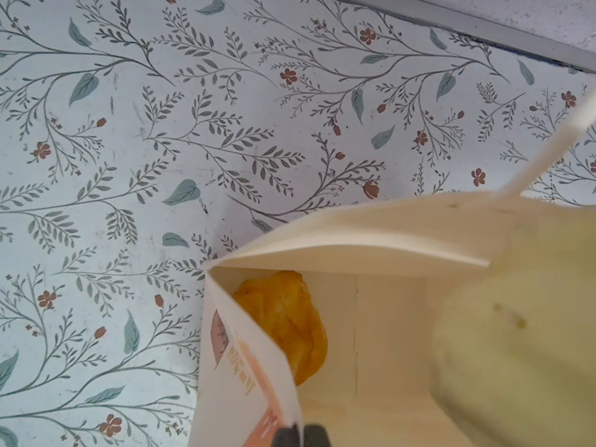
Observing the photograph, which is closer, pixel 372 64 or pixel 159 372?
pixel 159 372

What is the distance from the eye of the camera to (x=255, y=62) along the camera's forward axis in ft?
1.217

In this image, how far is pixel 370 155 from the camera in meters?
0.382

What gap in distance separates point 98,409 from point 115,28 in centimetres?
30.2

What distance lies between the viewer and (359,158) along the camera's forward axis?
14.95 inches

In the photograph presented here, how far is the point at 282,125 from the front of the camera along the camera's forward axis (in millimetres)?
369

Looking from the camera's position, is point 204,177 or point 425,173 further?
point 425,173

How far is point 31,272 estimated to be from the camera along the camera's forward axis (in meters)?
0.316

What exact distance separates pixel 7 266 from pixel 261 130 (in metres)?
0.231

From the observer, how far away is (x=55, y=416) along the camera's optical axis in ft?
1.010

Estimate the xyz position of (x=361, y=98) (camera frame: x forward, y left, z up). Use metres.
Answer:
(0.387, -0.061, 0.116)

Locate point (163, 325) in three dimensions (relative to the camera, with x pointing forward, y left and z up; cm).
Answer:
(33.0, 11.3, -8.0)

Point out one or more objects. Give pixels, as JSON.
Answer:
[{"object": "orange bun", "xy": [288, 325]}]

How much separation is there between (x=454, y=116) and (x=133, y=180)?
1.036ft

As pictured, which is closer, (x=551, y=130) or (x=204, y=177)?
(x=204, y=177)

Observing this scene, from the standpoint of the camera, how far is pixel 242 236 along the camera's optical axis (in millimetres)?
350

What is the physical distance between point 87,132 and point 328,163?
0.211 meters

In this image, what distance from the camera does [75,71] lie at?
340 mm
